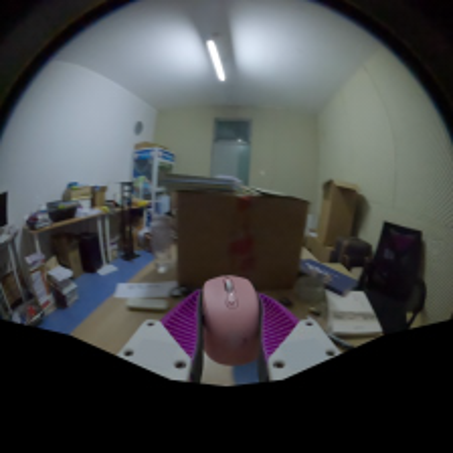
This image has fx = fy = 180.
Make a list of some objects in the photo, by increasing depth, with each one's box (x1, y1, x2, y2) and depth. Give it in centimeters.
white book: [326, 289, 382, 336]; 36.8 cm
clear glass jar: [293, 275, 328, 328]; 49.2 cm
white paper sheet: [115, 281, 178, 299]; 53.0 cm
brown cardboard box: [178, 190, 307, 291]; 53.1 cm
blue book: [299, 259, 358, 295]; 55.8 cm
clear plastic bottle: [152, 214, 172, 273]; 61.4 cm
black bag: [332, 237, 372, 269]; 149.4 cm
brown cardboard box: [318, 180, 358, 247]; 183.9 cm
brown cardboard box: [91, 186, 107, 206]; 199.1 cm
brown cardboard box: [305, 237, 334, 263]; 200.0 cm

